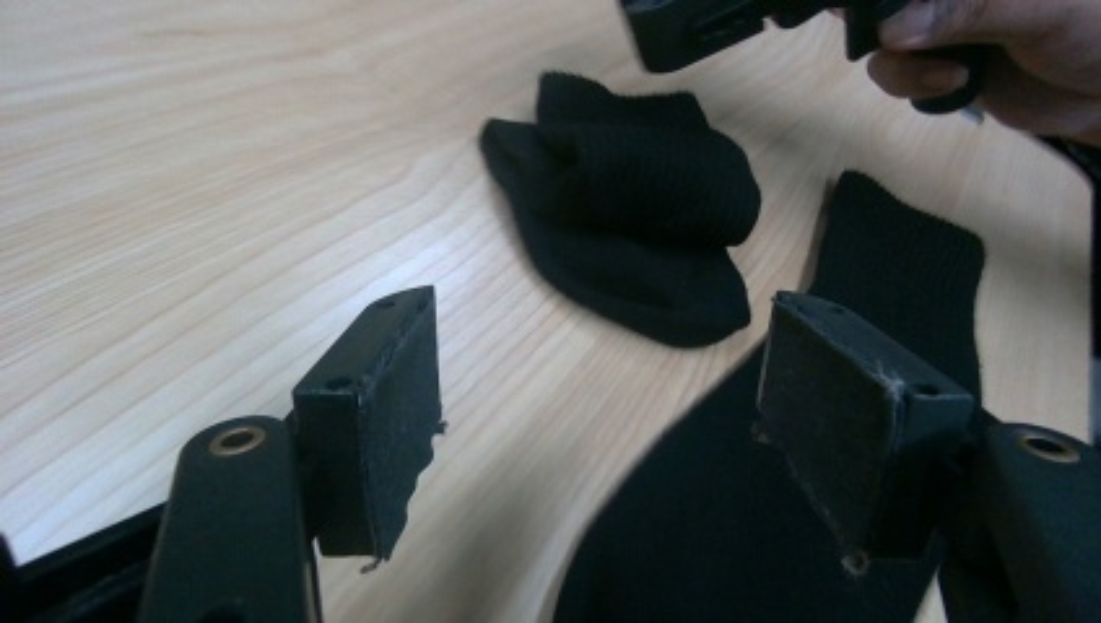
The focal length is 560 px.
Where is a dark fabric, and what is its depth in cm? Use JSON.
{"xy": [629, 185], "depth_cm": 17.7}
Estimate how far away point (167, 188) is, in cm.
15.9
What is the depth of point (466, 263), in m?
0.176
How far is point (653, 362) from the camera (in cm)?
17.7
